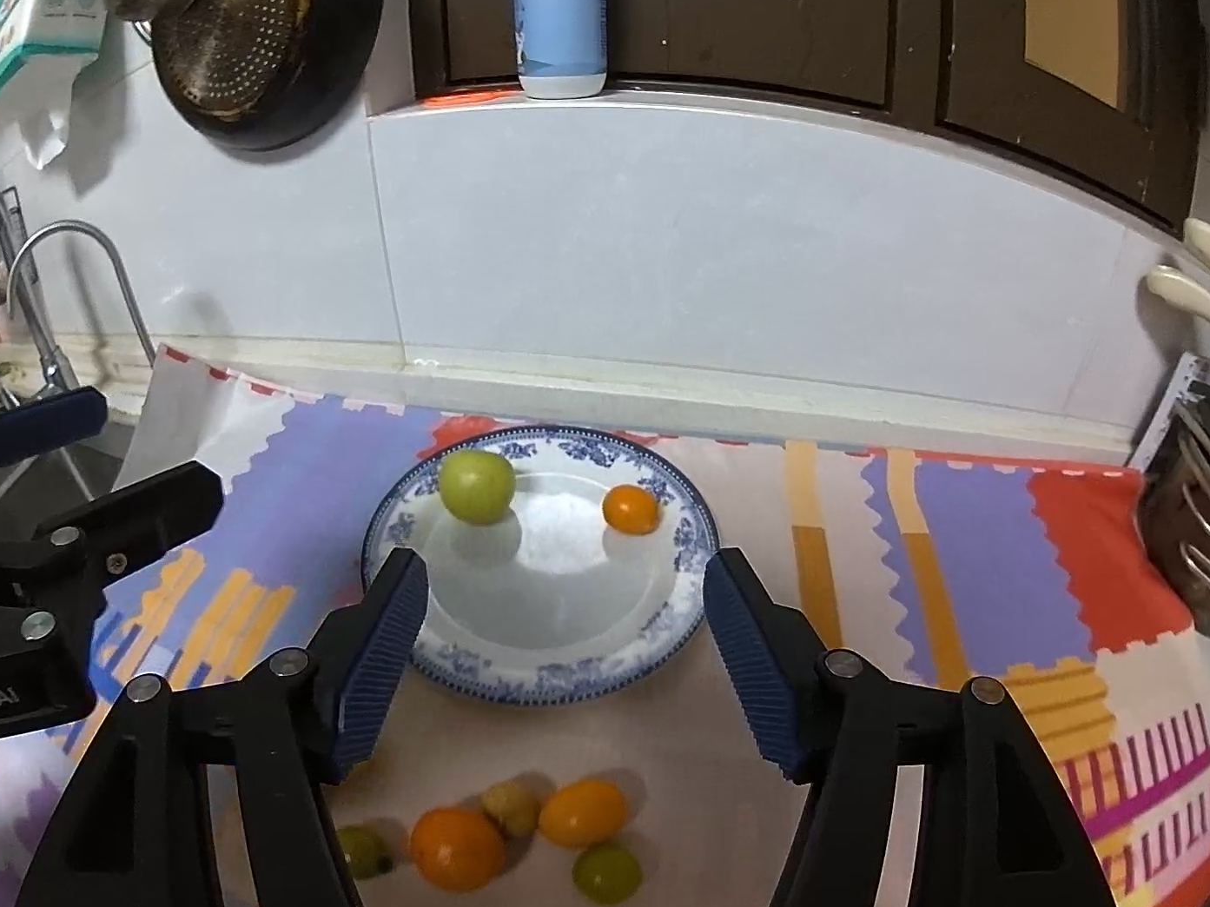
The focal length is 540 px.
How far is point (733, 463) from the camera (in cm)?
37.6
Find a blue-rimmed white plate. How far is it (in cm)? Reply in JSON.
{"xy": [545, 608], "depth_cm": 29.0}
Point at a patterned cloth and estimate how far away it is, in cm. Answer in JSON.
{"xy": [950, 568], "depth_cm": 28.8}
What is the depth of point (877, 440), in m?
0.367
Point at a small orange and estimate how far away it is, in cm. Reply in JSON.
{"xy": [453, 847], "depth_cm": 15.5}
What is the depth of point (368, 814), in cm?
18.8
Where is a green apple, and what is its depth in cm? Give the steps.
Location: (472, 482)
Opposite edges: (439, 487), (514, 487)
Apparent size = 514 - 439 = 75 px
Real size ~ 4.8 cm
Depth = focal length * real size / apparent size = 540 * 4.8 / 75 = 34.6 cm
